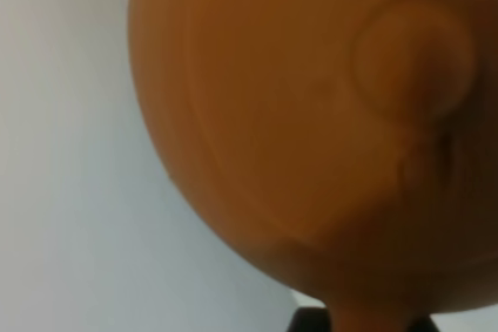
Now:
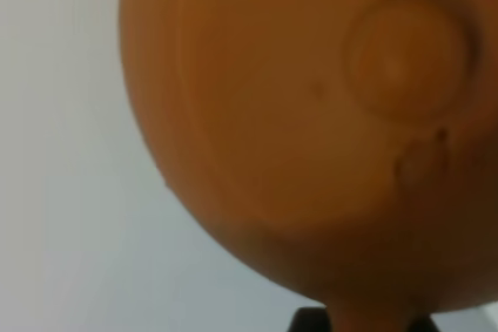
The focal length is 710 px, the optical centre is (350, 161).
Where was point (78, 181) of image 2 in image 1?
out of view
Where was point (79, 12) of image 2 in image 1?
out of view
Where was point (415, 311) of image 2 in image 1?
on the gripper
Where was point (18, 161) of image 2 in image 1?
out of view
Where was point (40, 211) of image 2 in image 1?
out of view
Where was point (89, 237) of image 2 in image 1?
out of view
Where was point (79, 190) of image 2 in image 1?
out of view
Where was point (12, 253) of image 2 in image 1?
out of view
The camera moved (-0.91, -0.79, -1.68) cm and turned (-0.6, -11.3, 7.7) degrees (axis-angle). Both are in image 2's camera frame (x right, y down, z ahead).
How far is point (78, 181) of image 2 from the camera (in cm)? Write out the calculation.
In image 1: out of view, so can't triangulate
Estimated depth ≈ 38.7 cm
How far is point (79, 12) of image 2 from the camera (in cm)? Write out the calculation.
In image 1: out of view, so can't triangulate
Estimated depth ≈ 40.4 cm
